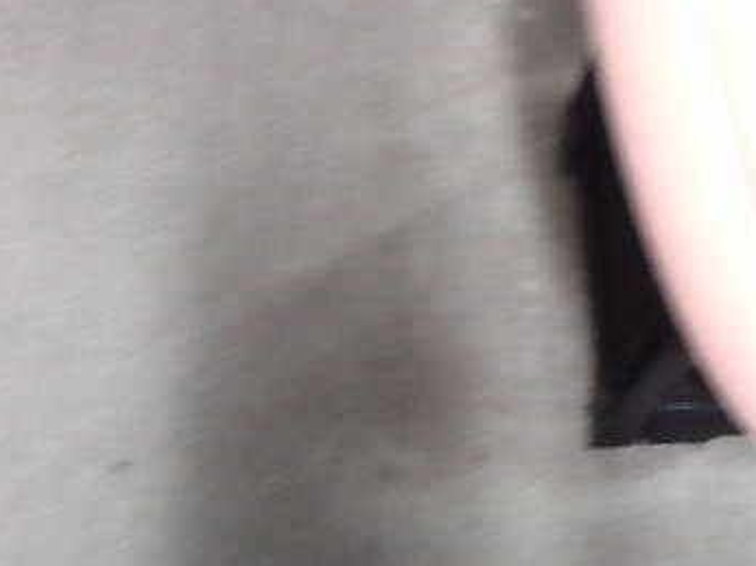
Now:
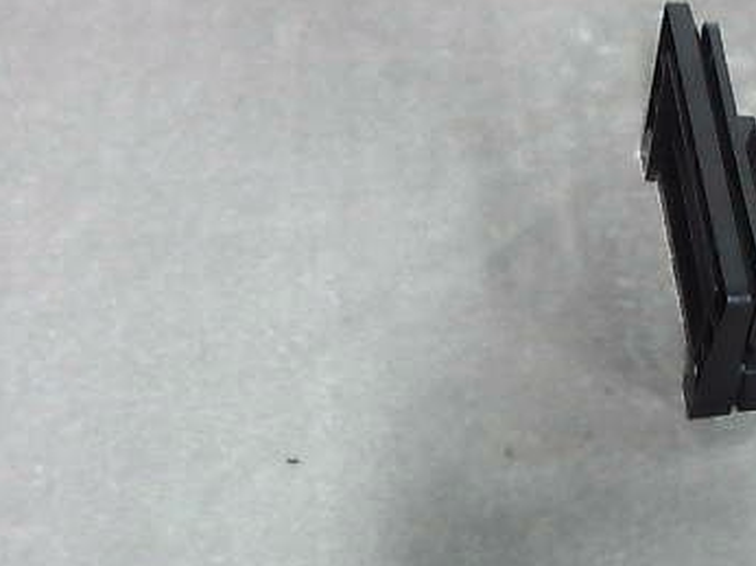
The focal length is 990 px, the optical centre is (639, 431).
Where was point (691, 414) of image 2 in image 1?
[594, 442]
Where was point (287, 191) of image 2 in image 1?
[133, 130]
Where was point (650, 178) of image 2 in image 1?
[567, 172]
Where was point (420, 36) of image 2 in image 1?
out of view
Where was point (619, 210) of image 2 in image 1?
[529, 201]
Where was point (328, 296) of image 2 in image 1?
[179, 265]
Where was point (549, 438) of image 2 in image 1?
[434, 459]
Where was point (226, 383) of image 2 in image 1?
[41, 362]
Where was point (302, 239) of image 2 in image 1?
[149, 192]
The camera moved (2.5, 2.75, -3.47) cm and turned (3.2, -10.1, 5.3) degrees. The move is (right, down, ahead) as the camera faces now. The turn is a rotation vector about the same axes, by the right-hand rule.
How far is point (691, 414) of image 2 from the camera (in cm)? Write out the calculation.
Same point in image 1: (594, 442)
Lens distortion: small
Corrected for the turn = (594, 442) rotated by (-3.2, 10.1, -5.3) degrees = (773, 494)
Parallax in x = 773 - 691 = 82 px
Pixels from centre = 773 - 639 = 134 px
Depth = (focal length × move right - pixels from centre × move ahead) / parallax = (990 × 2.5 - 134 × (-3.47)) / 82 = (2475 - (-464.98)) / 82 = 2939.98 / 82 = 35.9 cm
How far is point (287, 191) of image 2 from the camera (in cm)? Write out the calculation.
Same point in image 1: (133, 130)
Lens distortion: small
Corrected for the turn = (133, 130) rotated by (-3.2, 10.1, -5.3) degrees = (321, 244)
Parallax in y = 244 - 191 = 53 px
Pixels from centre = 244 - 431 = -187 px
Depth = (focal length × move down - pixels from centre × move ahead) / parallax = (990 × 2.75 - (-187) × (-3.47)) / 53 = (2722.5 - 648.89) / 53 = 2073.61 / 53 = 39.1 cm
